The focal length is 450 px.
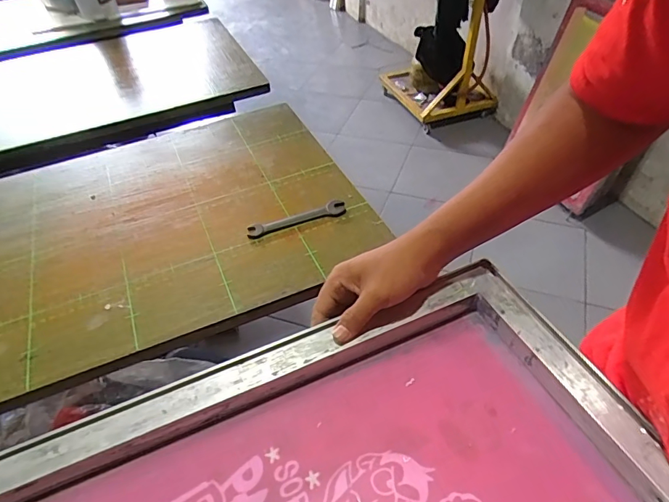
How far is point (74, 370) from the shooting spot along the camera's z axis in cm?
42.7

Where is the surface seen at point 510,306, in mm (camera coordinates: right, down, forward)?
(163, 51, 423)

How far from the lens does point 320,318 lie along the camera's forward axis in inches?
16.97

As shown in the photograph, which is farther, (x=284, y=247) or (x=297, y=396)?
(x=284, y=247)

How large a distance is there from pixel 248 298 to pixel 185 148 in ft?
1.079

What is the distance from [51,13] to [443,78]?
5.925 ft

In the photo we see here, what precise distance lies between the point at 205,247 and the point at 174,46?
2.483 feet

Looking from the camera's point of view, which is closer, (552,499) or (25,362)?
(552,499)

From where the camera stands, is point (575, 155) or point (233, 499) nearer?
point (233, 499)

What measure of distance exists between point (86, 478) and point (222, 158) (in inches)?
17.79

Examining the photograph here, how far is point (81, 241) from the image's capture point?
552 mm

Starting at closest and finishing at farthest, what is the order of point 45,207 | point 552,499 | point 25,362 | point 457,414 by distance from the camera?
point 552,499
point 457,414
point 25,362
point 45,207

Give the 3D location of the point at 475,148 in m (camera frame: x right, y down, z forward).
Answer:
(0.685, -0.499, 2.233)

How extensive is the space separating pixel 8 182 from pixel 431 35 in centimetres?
200.9

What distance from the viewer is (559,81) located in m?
1.719

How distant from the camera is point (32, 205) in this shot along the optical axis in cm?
61.0

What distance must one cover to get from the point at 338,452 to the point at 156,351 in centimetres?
21.1

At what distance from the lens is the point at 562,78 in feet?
5.634

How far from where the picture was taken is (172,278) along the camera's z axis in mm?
506

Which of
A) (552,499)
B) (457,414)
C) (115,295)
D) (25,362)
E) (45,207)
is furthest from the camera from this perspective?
(45,207)

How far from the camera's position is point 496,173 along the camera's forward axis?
41.4cm

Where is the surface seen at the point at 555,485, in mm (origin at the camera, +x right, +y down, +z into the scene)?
(165, 175, 339)

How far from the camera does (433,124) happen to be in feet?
7.610
